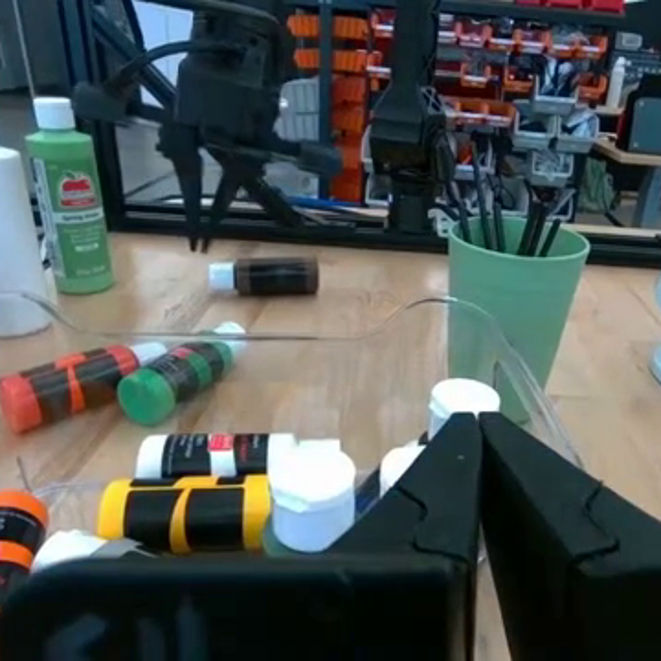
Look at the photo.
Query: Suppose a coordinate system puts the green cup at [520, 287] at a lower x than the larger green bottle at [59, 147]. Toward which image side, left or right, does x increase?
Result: left
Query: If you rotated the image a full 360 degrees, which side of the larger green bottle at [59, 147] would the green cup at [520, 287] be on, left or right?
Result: right
